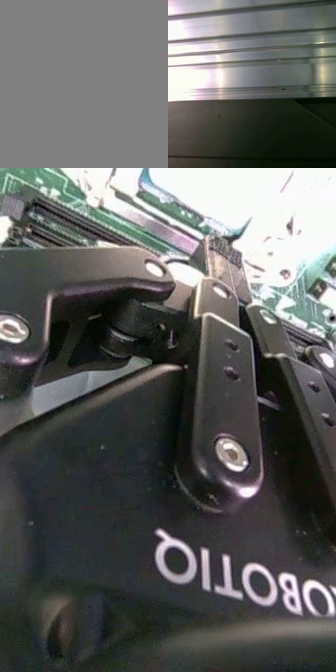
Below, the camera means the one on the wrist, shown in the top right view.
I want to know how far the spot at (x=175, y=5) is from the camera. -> 17 cm
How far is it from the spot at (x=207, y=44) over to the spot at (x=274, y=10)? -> 9 cm
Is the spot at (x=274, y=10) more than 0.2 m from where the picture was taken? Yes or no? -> No
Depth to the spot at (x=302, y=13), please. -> 16 cm
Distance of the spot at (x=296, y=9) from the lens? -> 16 cm
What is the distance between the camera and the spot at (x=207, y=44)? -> 17 cm
